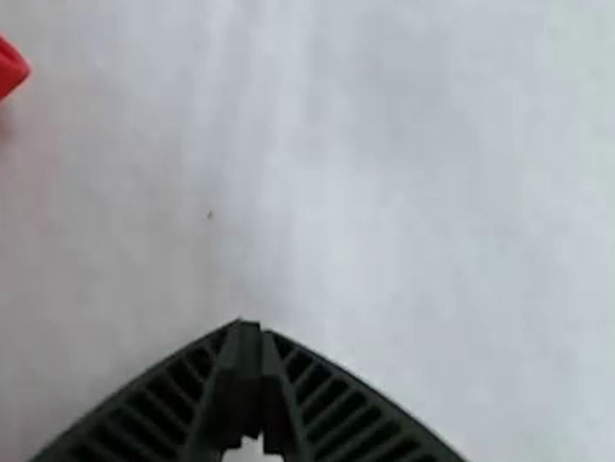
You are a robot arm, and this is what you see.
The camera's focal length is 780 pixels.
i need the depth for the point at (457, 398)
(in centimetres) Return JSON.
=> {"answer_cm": 14.0}
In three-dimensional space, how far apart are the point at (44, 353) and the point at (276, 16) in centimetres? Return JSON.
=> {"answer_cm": 7.8}
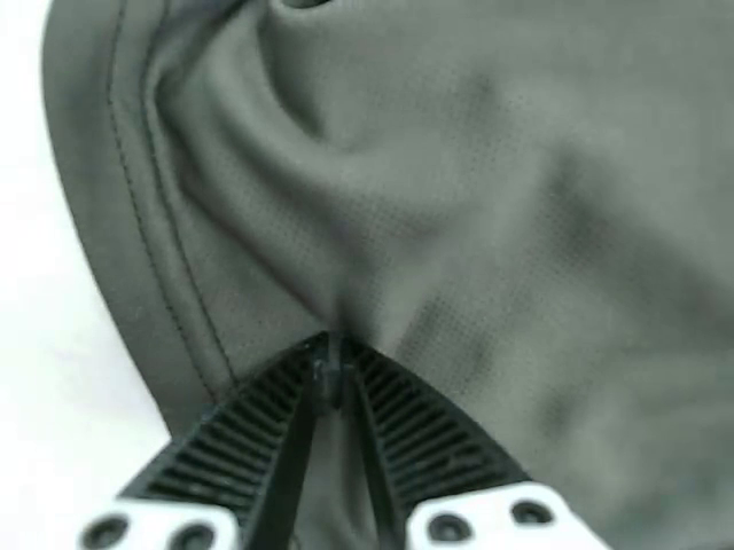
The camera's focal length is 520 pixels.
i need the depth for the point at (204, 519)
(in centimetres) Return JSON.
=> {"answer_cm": 7.1}
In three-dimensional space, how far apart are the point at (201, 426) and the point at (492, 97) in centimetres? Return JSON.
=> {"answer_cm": 8.8}
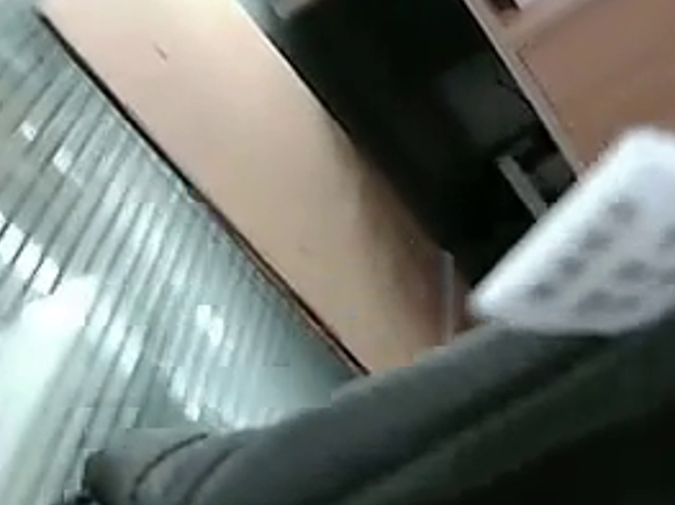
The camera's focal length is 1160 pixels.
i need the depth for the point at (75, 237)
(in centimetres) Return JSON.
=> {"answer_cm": 161.6}
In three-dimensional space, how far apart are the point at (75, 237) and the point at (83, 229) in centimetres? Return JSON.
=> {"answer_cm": 2.8}
